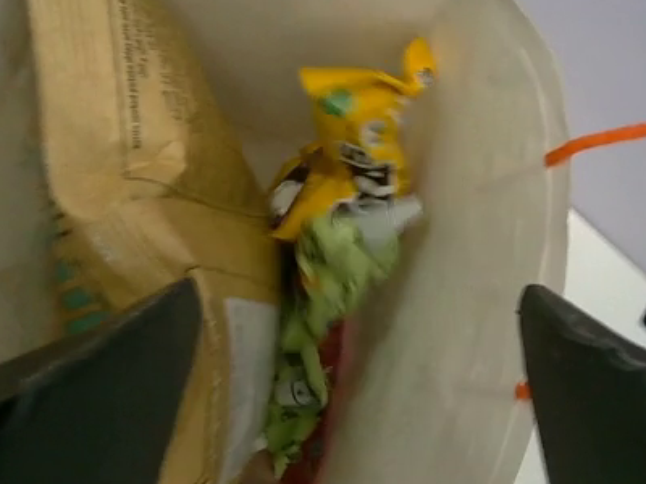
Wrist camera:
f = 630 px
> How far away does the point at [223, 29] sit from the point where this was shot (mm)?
235
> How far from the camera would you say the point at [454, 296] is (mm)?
228
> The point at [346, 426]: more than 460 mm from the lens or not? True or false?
false
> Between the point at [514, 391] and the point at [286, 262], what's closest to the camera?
point at [514, 391]
